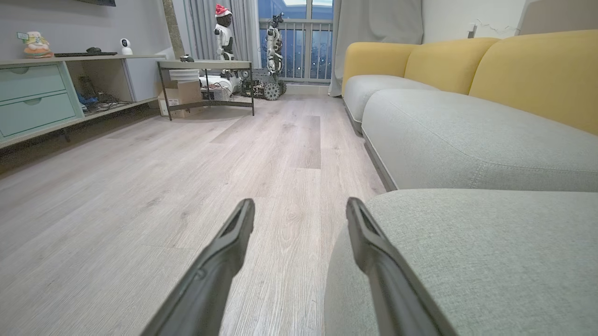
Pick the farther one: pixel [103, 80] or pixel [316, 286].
Pixel [103, 80]

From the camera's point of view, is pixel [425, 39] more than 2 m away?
Yep

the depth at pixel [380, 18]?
Approx. 2.82 m

